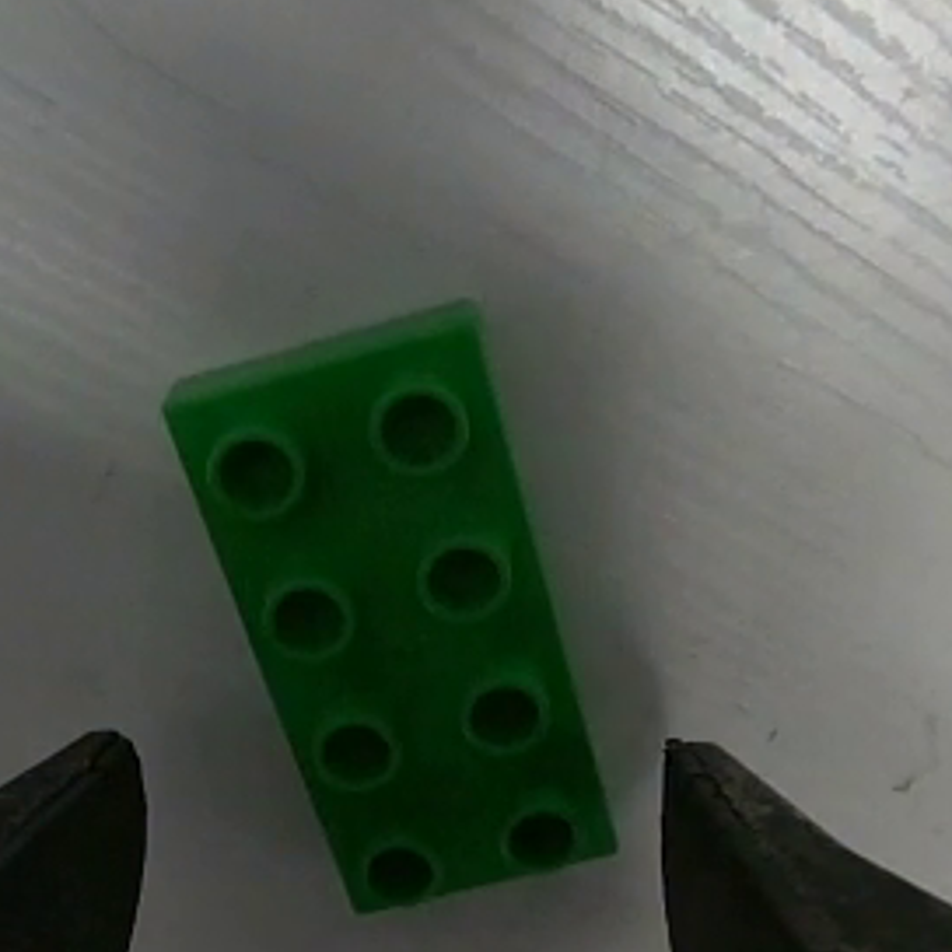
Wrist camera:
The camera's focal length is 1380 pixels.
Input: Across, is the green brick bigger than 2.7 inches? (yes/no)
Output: No
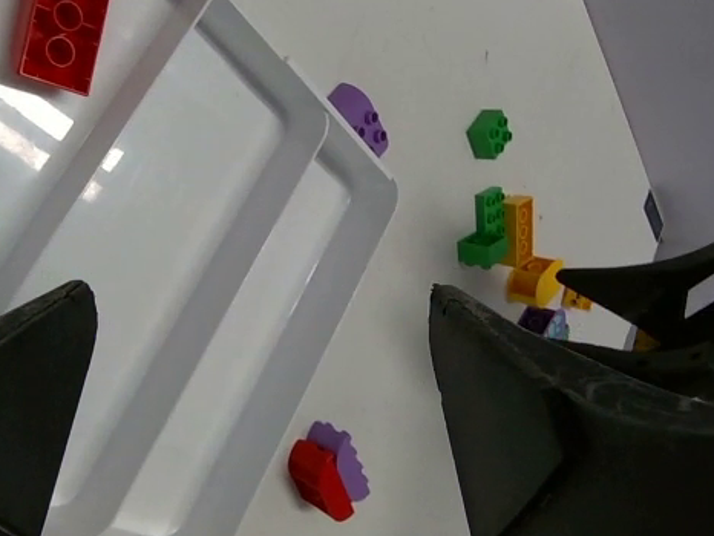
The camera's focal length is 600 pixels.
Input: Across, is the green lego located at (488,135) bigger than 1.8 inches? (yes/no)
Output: No
